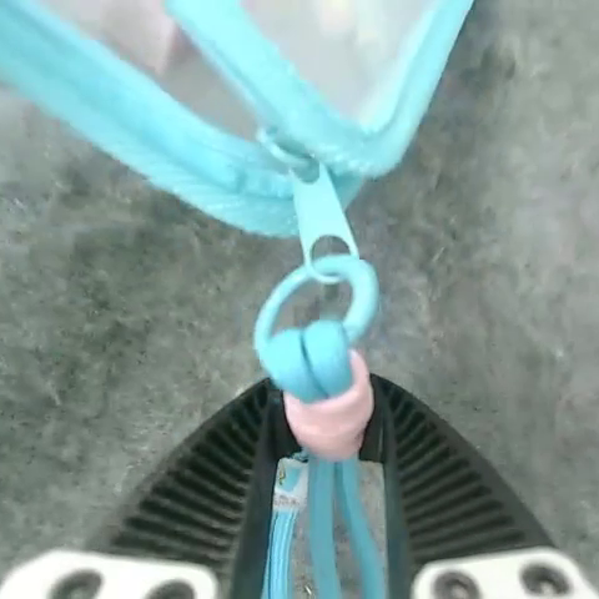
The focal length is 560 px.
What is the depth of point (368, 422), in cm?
11.9
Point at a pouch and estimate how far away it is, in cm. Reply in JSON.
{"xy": [207, 94], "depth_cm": 22.0}
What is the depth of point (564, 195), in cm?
23.6
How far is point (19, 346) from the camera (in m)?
0.20
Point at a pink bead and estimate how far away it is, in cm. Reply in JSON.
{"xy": [327, 427], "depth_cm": 11.3}
